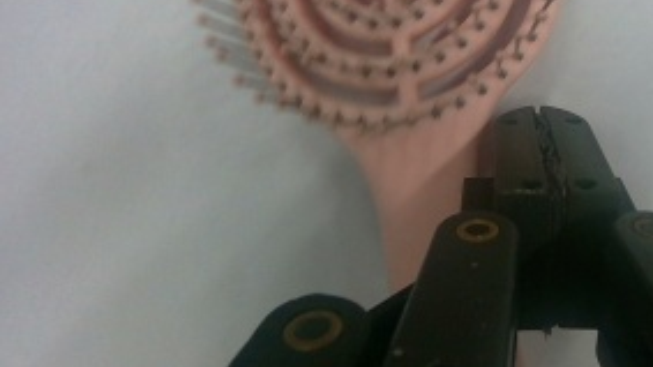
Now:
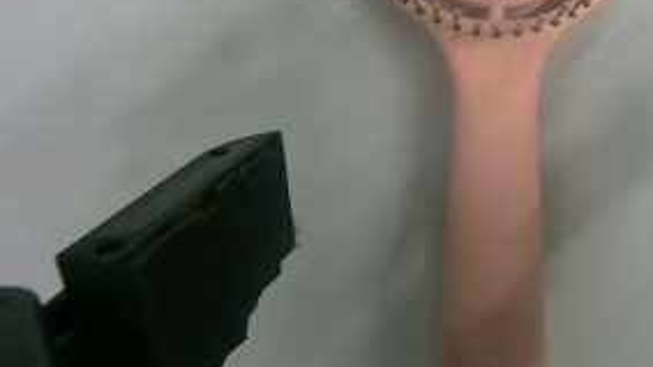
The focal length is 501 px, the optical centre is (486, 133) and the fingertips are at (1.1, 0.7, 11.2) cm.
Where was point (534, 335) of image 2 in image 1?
out of view
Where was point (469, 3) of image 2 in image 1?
[372, 90]
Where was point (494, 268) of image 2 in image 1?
out of view
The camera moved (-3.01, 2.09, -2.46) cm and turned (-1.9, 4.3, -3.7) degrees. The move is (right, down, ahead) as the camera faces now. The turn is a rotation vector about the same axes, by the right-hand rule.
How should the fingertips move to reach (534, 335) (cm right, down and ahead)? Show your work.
Same point in image 1: out of view, so can't triangulate
Depth by eye ≈ 10.1 cm
Right of the camera = (x − centre x) × depth ÷ focal length = (534 − 486) × 10.1 ÷ 501 = 1.0 cm
Down from the camera = (y − centre y) × depth ÷ focal length = (335 − 133) × 10.1 ÷ 501 = 4.1 cm
Offset = (right, down, depth) − fingertips = (1.0, 4.1, 10.1) − (1.1, 0.7, 11.2) = (-0.1, 3.4, -1.1) cm
Between the fingers? no
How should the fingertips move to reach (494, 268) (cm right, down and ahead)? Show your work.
Same point in image 1: out of view, so can't triangulate
Depth by eye ≈ 10.1 cm
Right of the camera = (x − centre x) × depth ÷ focal length = (494 − 486) × 10.1 ÷ 501 = 0.2 cm
Down from the camera = (y − centre y) × depth ÷ focal length = (268 − 133) × 10.1 ÷ 501 = 2.7 cm
Offset = (right, down, depth) − fingertips = (0.2, 2.7, 10.1) − (1.1, 0.7, 11.2) = (-0.9, 2.0, -1.1) cm
Between the fingers? maybe
